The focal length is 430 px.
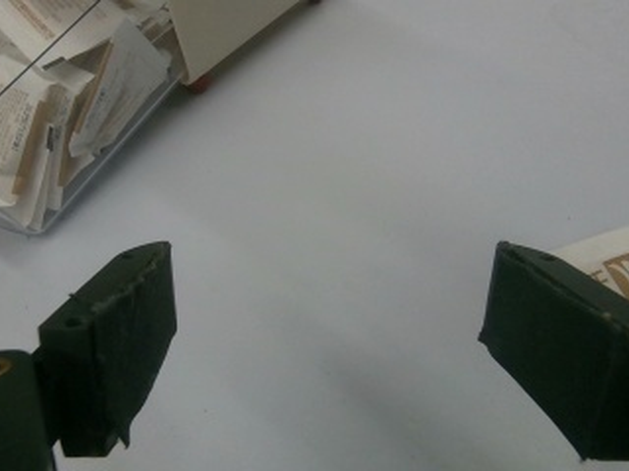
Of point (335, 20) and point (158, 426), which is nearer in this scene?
point (158, 426)

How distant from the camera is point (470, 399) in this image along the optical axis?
148 millimetres

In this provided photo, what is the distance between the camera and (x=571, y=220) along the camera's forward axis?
18.8 cm

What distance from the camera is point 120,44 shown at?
0.607 ft

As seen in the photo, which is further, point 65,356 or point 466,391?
point 466,391

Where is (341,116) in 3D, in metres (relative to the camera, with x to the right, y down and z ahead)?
(0.014, -0.065, 0.234)

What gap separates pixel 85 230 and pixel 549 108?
24.3 cm

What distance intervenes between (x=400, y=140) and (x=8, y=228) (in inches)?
7.69

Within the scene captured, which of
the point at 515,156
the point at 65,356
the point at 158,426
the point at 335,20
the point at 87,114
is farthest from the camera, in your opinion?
the point at 335,20

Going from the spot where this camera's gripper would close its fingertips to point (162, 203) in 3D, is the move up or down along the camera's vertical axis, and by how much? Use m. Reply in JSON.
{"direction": "up", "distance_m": 0.022}

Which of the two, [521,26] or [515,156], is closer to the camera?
[515,156]

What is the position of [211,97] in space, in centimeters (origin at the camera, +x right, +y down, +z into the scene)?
(-6.1, -8.2, 24.9)

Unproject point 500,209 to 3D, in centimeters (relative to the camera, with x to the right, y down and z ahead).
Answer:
(8.2, -1.2, 19.4)

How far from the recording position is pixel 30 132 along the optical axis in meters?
0.173

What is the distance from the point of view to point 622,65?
9.75 inches

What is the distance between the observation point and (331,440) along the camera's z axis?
5.58 inches

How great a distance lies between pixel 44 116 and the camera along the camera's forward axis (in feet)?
0.573

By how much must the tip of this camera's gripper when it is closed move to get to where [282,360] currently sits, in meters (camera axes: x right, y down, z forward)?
(-0.014, 0.040, 0.045)

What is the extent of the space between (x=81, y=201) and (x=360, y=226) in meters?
0.138

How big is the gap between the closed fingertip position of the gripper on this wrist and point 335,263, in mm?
68

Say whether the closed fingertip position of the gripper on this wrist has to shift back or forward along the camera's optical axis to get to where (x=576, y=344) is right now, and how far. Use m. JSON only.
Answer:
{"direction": "back", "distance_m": 0.040}

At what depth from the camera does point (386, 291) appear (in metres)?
0.172

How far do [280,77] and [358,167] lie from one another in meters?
0.087

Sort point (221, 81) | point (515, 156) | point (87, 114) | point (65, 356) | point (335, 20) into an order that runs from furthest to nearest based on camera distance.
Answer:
point (335, 20) > point (221, 81) > point (515, 156) > point (87, 114) > point (65, 356)

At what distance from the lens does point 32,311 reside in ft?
0.566

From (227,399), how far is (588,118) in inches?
8.66

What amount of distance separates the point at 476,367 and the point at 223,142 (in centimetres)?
16.1
